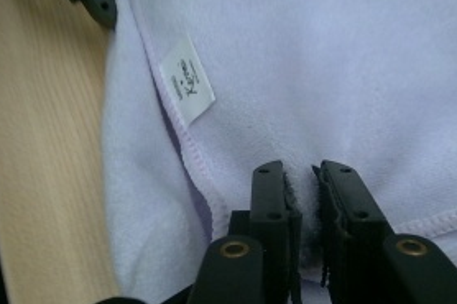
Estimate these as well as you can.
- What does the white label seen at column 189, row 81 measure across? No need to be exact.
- 21 mm
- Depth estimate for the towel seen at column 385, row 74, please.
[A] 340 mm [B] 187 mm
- [B] 187 mm
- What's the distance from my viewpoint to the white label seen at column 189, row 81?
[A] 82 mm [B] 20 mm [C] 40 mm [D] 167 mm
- [D] 167 mm
